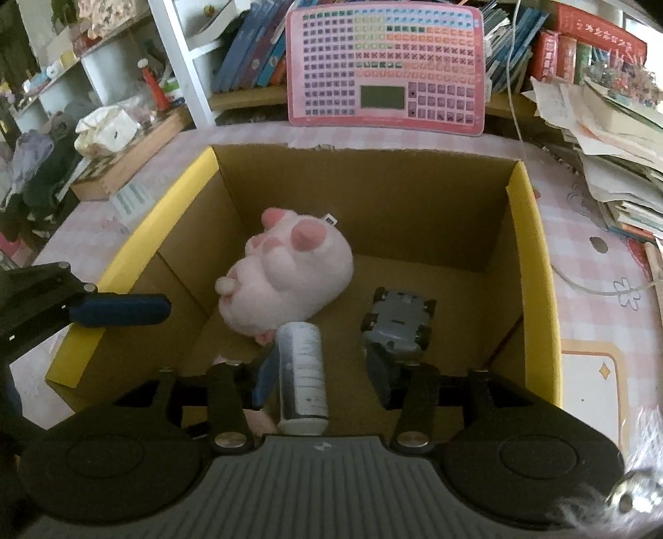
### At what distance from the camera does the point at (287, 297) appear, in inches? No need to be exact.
8 in.

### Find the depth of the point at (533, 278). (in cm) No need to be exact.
12 cm.

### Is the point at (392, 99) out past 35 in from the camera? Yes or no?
No.

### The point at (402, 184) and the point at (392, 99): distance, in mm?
293 mm.

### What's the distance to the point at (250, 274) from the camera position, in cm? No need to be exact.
21 cm.

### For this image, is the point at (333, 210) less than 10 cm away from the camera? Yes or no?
No.

